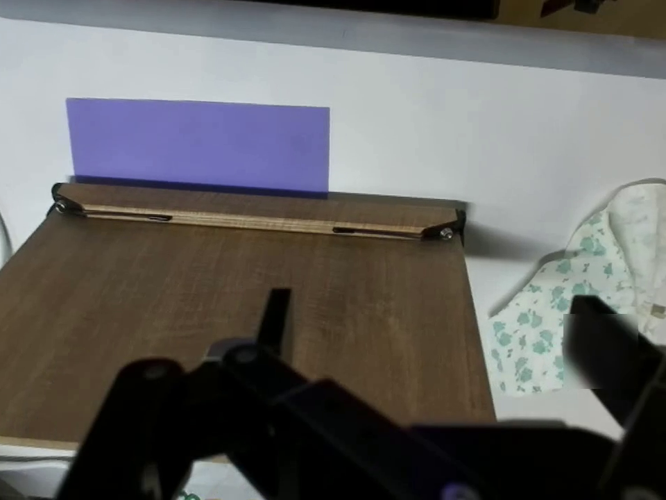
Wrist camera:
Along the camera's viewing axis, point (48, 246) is 46.3 cm out.
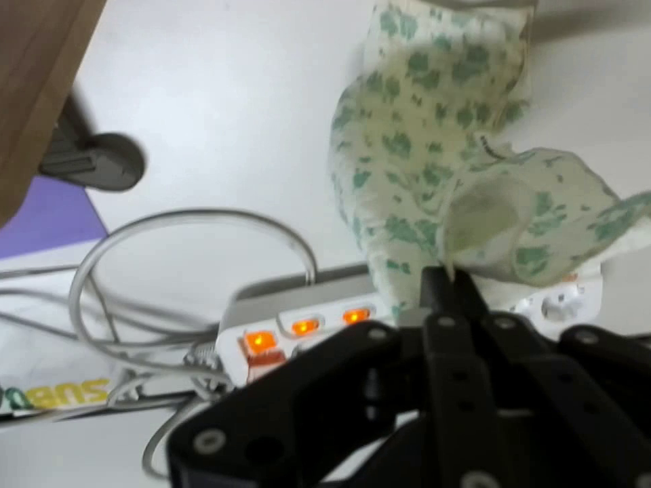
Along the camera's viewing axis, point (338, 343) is 11.6 cm out.
